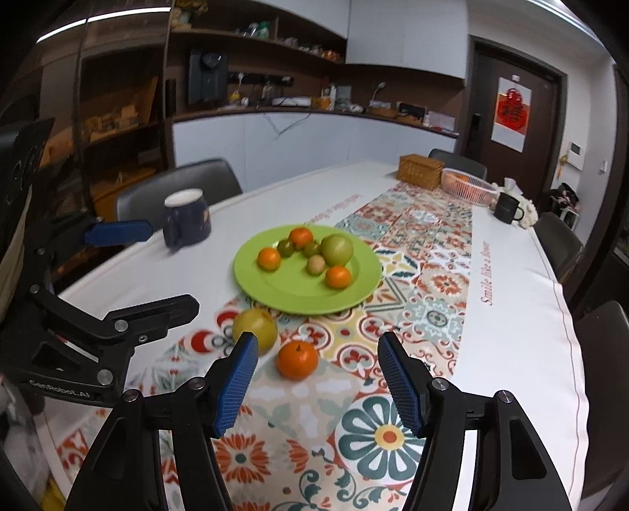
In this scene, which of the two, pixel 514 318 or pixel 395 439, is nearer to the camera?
pixel 395 439

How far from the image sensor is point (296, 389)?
0.22 meters

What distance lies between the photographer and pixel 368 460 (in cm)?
16.3

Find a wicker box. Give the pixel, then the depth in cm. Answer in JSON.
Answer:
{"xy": [420, 170], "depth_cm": 80.7}

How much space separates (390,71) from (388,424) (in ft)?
8.12

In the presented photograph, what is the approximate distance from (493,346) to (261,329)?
1.019 feet

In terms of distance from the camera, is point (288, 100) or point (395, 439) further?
point (288, 100)

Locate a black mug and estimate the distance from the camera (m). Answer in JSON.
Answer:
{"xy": [507, 208], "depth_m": 0.649}

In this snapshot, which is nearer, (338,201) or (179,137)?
(338,201)

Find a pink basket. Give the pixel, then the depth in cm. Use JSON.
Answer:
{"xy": [467, 184], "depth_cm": 73.6}

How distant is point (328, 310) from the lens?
282 millimetres

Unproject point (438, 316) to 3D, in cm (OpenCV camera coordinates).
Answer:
(17.1, 6.5, 31.0)

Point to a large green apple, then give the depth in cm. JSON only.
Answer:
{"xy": [336, 248], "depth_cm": 35.5}

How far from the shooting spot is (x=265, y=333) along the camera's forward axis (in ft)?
0.76

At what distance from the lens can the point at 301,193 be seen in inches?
25.83

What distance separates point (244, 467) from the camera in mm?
151

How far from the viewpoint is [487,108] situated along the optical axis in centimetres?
142.1

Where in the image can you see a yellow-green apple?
[256,326]

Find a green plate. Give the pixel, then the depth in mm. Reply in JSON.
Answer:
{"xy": [274, 289], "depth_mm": 322}

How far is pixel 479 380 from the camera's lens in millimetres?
225

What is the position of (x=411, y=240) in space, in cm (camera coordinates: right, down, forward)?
(19.5, -6.4, 48.3)

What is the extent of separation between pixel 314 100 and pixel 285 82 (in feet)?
0.96

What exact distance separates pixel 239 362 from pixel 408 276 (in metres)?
0.34
